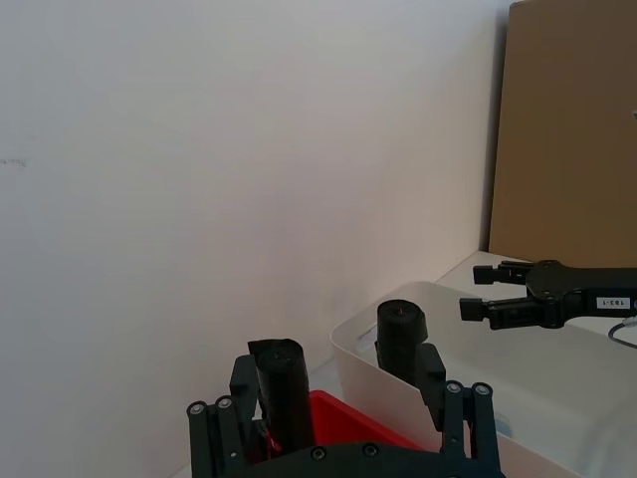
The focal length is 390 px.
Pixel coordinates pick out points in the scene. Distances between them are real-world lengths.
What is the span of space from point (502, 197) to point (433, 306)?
429 mm

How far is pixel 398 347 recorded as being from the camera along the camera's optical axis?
0.40 meters

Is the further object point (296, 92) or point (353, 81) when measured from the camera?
point (353, 81)

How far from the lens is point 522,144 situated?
804 millimetres

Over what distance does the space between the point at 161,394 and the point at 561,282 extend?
0.39 metres

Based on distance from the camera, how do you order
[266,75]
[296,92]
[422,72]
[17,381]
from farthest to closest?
[422,72], [296,92], [266,75], [17,381]

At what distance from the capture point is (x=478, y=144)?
823 mm

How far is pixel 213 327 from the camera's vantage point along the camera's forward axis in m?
0.43

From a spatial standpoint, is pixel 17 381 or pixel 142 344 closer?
pixel 17 381

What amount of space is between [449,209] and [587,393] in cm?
40.9

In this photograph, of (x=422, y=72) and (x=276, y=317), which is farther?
(x=422, y=72)

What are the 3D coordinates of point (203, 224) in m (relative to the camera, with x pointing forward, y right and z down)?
(0.395, -0.117, -0.009)

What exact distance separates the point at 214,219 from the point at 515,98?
27.00 inches

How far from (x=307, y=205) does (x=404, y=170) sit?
0.725ft

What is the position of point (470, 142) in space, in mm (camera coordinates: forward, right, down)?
(794, 305, -184)

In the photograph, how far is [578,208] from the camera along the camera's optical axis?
76.6 cm

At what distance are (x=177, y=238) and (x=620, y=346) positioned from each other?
477 millimetres

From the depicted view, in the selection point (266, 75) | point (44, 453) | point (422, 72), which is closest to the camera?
point (44, 453)

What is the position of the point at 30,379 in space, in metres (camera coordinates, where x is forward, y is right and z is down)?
(0.309, -0.230, 0.116)

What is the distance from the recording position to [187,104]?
36.0cm

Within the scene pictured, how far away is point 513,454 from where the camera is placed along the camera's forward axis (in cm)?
30.6

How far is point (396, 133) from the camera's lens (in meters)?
0.60

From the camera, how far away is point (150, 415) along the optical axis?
39.1 centimetres
